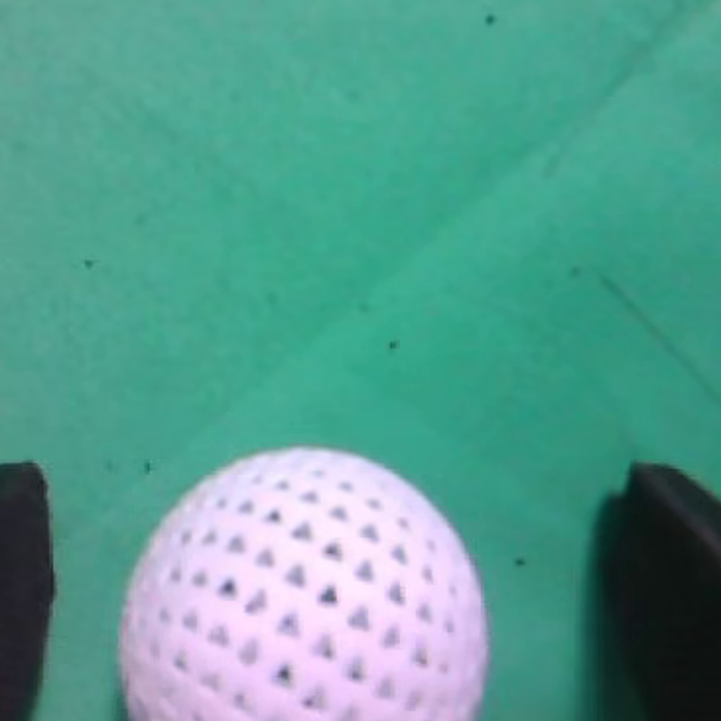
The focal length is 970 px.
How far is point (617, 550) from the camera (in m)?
0.119
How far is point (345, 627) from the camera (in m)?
0.092
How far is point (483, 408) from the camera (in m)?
0.132
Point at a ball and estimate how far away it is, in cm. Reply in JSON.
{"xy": [306, 617], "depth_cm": 9.2}
